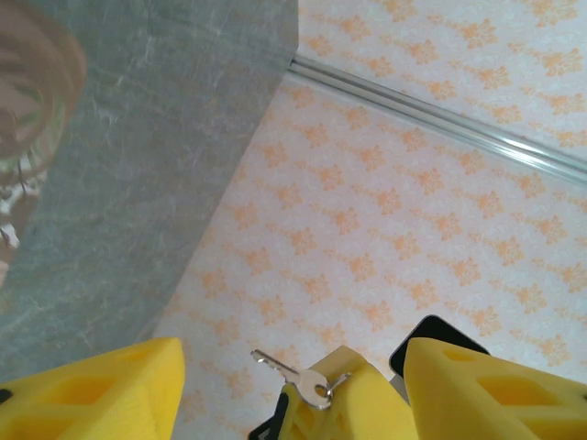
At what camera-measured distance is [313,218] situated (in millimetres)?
710

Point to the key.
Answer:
(296,374)

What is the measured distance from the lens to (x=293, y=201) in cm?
72.0

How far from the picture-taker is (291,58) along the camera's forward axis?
27.03 inches

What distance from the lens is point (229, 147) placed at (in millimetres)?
571

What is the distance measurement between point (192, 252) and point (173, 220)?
0.426ft

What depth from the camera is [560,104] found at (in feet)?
1.92

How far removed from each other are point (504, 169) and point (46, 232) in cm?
76.9

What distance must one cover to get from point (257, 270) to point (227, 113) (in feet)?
1.01

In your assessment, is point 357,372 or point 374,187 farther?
point 374,187

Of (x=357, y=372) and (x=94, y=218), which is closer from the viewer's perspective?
(x=357, y=372)

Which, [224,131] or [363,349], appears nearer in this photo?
[224,131]

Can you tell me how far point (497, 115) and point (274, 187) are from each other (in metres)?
0.44

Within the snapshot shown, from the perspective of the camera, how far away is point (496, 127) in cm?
70.4

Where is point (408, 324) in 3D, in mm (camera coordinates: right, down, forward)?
(220, 192, 662)

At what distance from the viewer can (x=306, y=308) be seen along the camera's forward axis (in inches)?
26.49

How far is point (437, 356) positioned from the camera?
7.8 centimetres

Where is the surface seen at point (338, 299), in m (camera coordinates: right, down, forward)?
(0.093, 0.147, 0.675)
